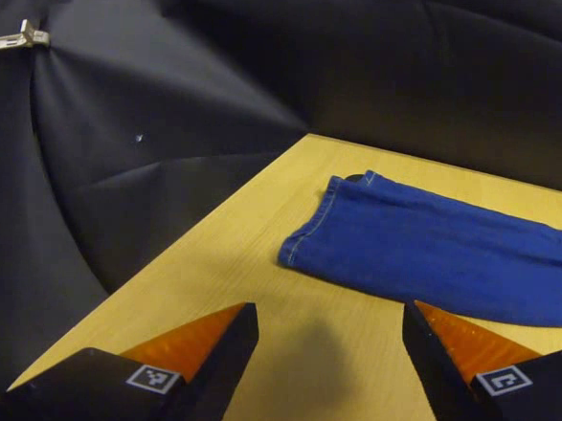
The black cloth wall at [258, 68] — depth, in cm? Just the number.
44.7

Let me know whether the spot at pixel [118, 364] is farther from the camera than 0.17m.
No.

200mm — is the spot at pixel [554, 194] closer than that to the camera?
No.

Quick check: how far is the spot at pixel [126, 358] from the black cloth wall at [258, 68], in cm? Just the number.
48.1

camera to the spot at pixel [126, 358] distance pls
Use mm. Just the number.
89

